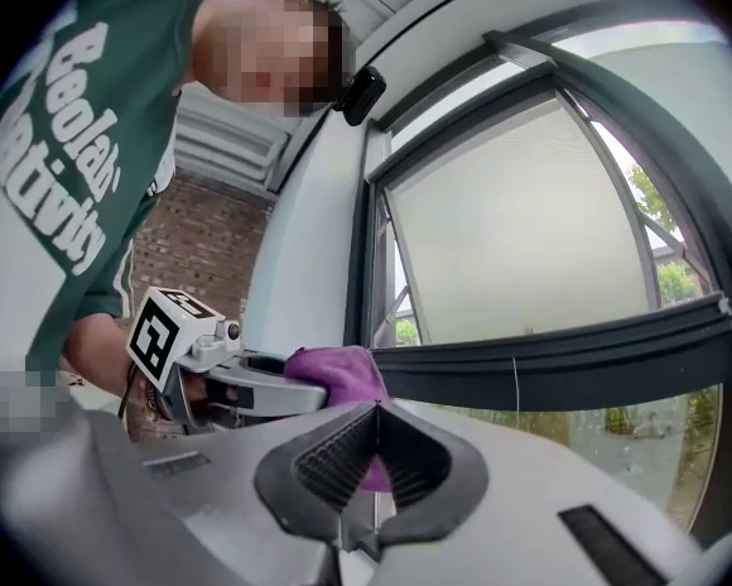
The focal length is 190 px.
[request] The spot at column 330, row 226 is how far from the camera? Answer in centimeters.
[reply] 65.4 centimeters
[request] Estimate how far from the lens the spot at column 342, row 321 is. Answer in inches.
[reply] 24.0 inches
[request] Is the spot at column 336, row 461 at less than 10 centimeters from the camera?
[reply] Yes
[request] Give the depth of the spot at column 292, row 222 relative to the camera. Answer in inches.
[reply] 22.0 inches
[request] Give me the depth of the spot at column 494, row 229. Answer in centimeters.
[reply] 47.1 centimeters
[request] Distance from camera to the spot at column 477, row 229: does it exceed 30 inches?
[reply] No
